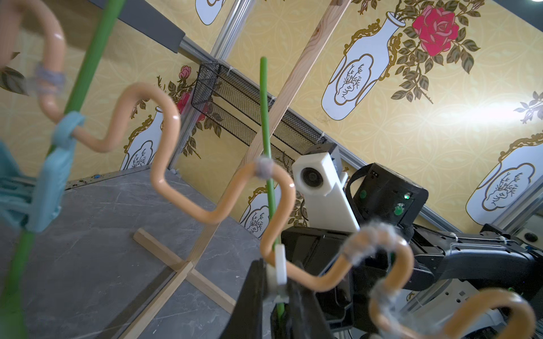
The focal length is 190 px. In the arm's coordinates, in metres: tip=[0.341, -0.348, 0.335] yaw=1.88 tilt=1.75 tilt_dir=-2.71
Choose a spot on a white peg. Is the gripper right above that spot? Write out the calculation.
White peg: at (280, 264)
Spot straight below the gripper: below the picture
Gap right in the picture ≈ -0.005 m
Gap up in the picture ≈ -0.011 m, after correcting for the viewing angle (in raw pixels, the point is above the landing spot)
Picture right, in the arm's axes = (cos(yaw), sin(yaw)) = (cos(1.88), sin(1.88)) = (-0.304, 0.953)
Picture up, in the arm's axes = (-sin(yaw), cos(yaw)) = (-0.953, -0.304)
Move = gap right · picture right + gap up · picture up = -0.005 · (-0.304, 0.953) + (-0.011) · (-0.953, -0.304) = (0.012, -0.001) m
New position = tip + move = (0.341, -0.348) + (0.012, -0.001) = (0.353, -0.349) m
Distance to move = √(0.012² + (-0.001)²) = 0.012 m
Lined up (within 0.02 m)? 0.012 < 0.02, so yes
